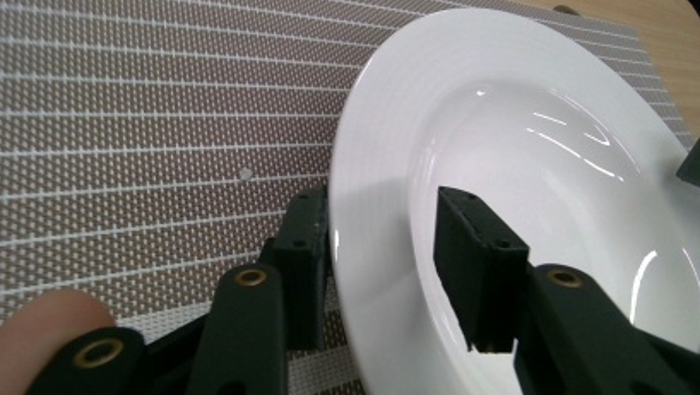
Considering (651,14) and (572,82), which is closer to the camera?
(572,82)

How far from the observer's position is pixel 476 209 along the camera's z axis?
0.08m

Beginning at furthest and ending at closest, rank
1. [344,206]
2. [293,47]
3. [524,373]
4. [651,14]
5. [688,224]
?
[651,14], [688,224], [293,47], [344,206], [524,373]

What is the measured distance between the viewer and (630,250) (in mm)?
178

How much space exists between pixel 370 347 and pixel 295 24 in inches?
5.38

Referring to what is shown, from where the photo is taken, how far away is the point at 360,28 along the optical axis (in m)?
0.18

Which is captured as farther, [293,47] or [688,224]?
[688,224]

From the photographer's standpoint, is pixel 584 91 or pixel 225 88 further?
pixel 584 91

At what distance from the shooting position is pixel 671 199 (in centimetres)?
17.8

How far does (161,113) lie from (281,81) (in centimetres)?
4.7

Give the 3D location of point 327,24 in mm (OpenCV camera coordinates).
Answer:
(-10, -79, 169)

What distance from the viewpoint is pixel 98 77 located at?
0.12 meters

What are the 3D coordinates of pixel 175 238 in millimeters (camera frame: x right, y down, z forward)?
(-53, 12, 112)

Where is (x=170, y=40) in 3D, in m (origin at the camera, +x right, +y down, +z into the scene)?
(-0.065, -0.057, 0.134)

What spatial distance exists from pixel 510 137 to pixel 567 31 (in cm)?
15.2

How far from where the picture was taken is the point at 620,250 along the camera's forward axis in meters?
0.18

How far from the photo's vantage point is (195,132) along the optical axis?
4.97 inches

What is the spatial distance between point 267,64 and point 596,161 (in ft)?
0.53

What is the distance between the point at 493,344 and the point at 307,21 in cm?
14.9

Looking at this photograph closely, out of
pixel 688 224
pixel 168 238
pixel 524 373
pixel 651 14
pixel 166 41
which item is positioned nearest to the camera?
pixel 524 373

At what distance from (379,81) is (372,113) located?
12 millimetres

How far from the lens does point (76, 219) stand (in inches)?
4.08

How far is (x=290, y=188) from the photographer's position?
134 mm
